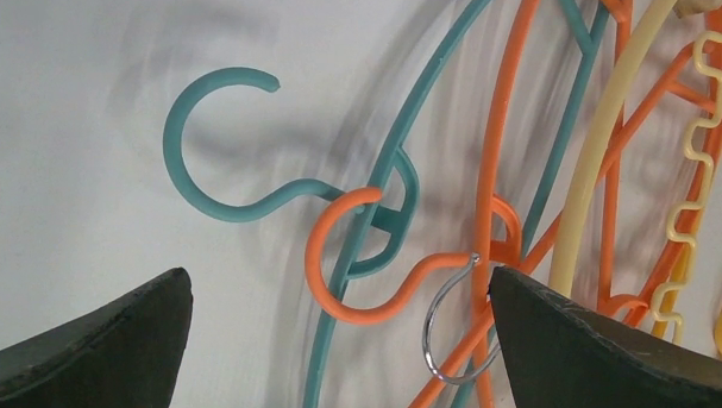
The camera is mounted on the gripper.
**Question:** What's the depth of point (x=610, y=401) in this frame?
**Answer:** About 0.083 meters

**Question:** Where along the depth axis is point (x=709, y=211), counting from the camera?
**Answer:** About 0.343 meters

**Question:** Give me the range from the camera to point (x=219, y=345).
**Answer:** About 0.223 meters

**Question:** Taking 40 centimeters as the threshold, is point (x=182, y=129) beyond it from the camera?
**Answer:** No

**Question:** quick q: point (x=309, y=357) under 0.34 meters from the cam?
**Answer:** Yes

